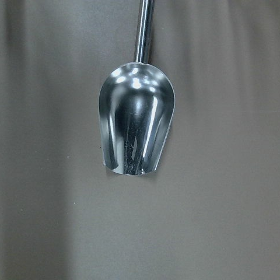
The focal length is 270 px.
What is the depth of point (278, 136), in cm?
39.1
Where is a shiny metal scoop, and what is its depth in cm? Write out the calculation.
Position in the image: (136, 126)
Opposite edges: (136, 32), (136, 175)
Size in the image = 175 - 32 = 143 px
Physical size ≈ 18.5 cm
Depth = focal length * physical size / size in the image = 270 * 18.5 / 143 = 34.9 cm
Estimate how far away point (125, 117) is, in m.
0.343
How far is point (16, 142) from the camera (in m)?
0.363
